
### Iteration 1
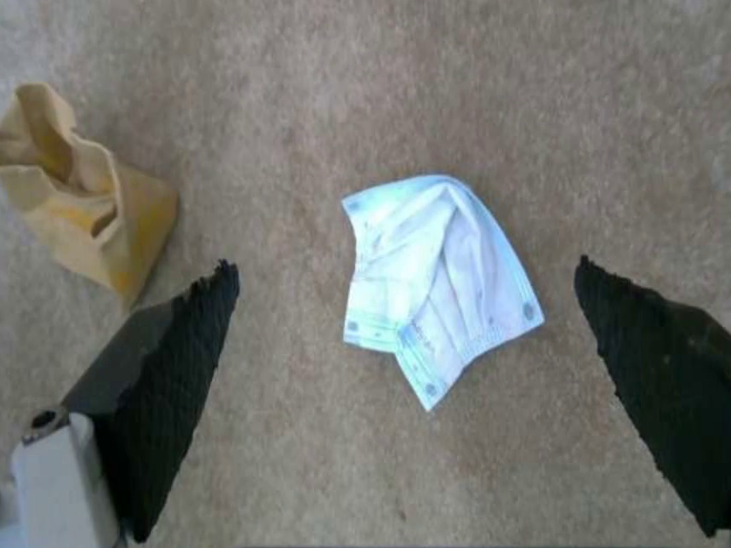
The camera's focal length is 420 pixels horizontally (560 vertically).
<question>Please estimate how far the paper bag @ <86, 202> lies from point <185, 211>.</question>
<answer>about 3.7 in</answer>
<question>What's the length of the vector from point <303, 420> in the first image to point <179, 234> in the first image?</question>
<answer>about 6.8 in</answer>

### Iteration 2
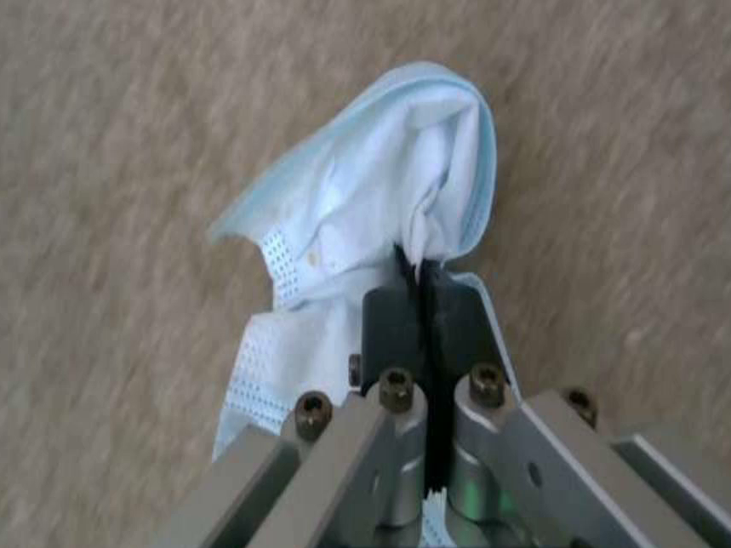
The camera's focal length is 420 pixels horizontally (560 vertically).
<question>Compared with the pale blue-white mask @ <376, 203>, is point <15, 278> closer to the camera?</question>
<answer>nope</answer>
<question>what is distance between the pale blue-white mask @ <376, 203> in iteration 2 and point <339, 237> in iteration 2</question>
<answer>about 0.5 in</answer>

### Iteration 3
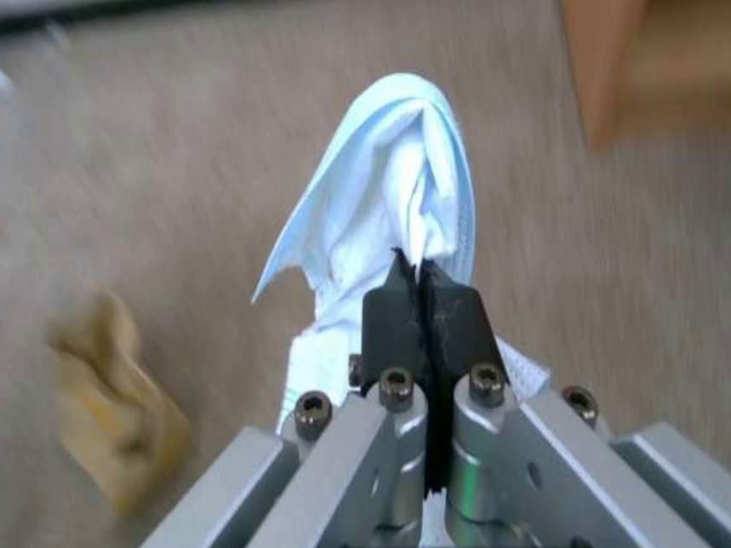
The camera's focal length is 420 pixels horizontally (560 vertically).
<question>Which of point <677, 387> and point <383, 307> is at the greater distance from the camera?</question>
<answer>point <677, 387></answer>
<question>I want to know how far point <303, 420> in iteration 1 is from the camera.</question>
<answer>about 12.3 in</answer>
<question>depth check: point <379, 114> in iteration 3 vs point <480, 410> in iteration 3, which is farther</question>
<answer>point <379, 114> in iteration 3</answer>

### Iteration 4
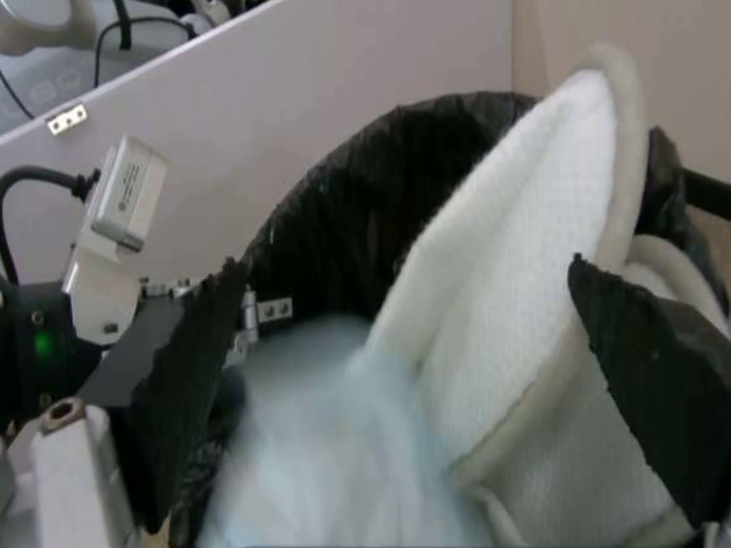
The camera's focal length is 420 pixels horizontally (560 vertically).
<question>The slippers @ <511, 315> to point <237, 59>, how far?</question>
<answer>about 22.6 in</answer>
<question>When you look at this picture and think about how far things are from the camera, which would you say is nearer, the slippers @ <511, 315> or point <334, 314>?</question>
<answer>the slippers @ <511, 315></answer>
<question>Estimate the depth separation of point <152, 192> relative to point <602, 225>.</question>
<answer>about 3.1 in</answer>

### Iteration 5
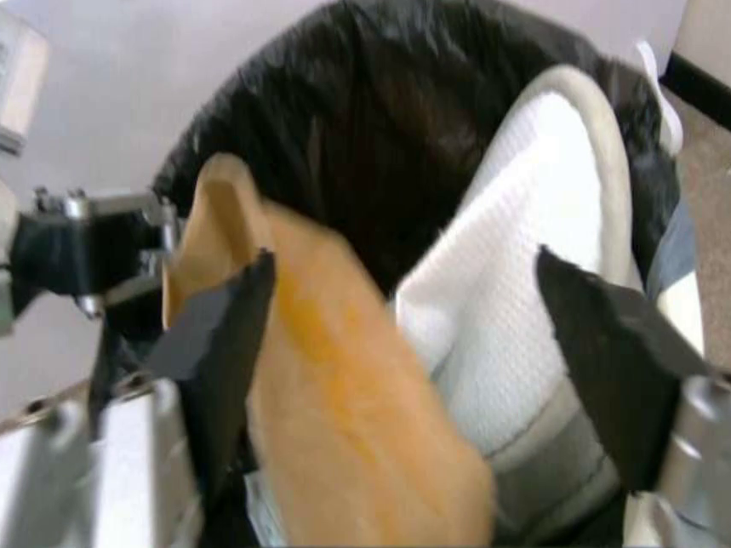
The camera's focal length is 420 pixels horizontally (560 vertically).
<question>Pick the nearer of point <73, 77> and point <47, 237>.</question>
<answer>point <47, 237></answer>
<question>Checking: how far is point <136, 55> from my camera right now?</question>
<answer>about 17.9 in</answer>
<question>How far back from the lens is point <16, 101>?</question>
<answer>about 6.9 in</answer>
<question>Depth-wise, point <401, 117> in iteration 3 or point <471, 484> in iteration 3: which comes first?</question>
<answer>point <471, 484> in iteration 3</answer>
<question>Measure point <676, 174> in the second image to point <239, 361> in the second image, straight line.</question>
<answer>about 5.2 in</answer>
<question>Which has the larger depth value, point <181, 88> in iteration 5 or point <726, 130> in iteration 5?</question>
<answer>point <726, 130> in iteration 5</answer>
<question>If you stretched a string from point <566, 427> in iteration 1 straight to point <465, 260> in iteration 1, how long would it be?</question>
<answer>about 3.9 in</answer>
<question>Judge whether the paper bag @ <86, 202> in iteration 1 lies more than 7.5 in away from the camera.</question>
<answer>yep</answer>
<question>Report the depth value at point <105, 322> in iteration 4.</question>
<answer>about 7.6 in</answer>
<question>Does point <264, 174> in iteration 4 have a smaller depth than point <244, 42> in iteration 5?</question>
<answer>nope</answer>
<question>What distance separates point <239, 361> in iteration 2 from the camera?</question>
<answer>about 5.2 in</answer>
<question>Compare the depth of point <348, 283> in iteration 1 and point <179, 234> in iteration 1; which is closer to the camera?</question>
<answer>point <348, 283> in iteration 1</answer>
